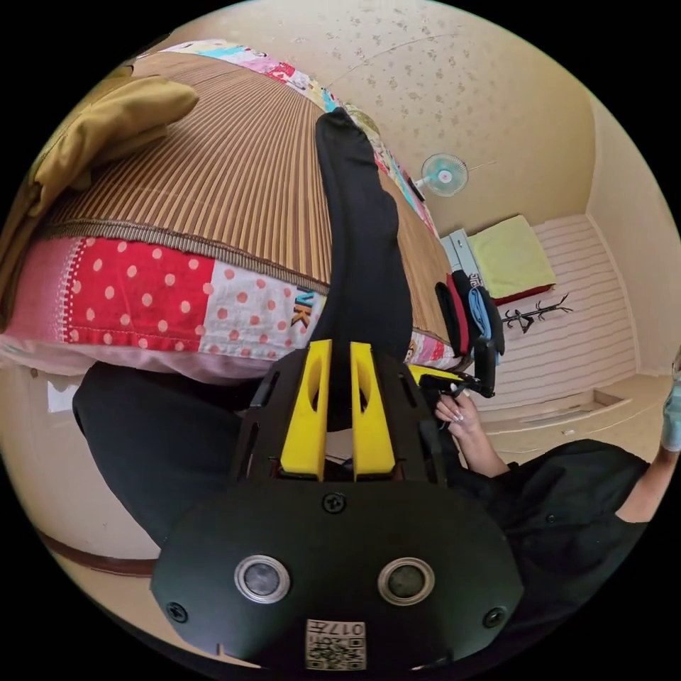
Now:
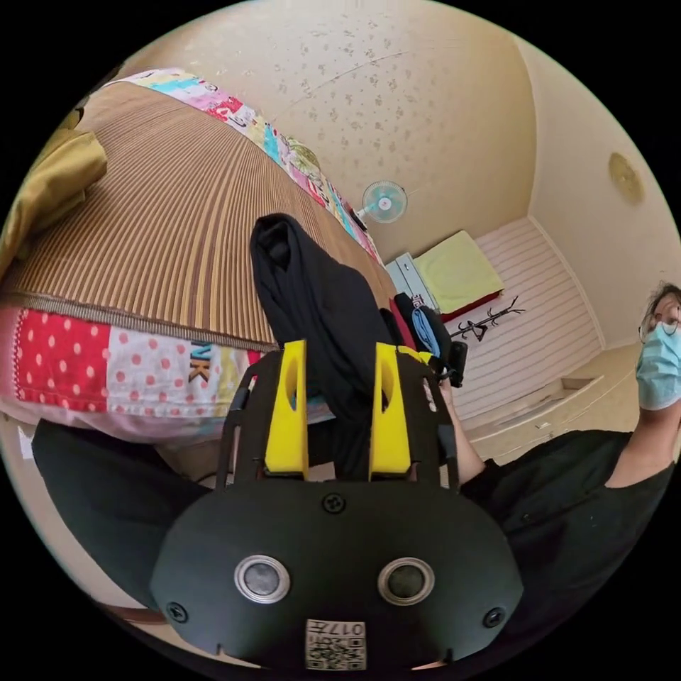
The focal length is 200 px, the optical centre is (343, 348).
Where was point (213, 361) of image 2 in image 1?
[314, 308]
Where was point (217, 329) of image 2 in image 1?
[319, 278]
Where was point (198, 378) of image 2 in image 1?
[298, 323]
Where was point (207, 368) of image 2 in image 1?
[308, 314]
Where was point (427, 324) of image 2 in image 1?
[482, 305]
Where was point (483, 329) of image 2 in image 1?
[529, 321]
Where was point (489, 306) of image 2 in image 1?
[538, 299]
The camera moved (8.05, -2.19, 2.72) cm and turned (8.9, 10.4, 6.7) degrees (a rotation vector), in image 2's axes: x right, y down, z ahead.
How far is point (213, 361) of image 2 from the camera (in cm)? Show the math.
In image 1: (314, 308)
Lens distortion: too large to triangulate
Estimated depth ≈ 23.1 cm
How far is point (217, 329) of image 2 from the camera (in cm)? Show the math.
In image 1: (319, 278)
Lens distortion: too large to triangulate
Estimated depth ≈ 24.1 cm
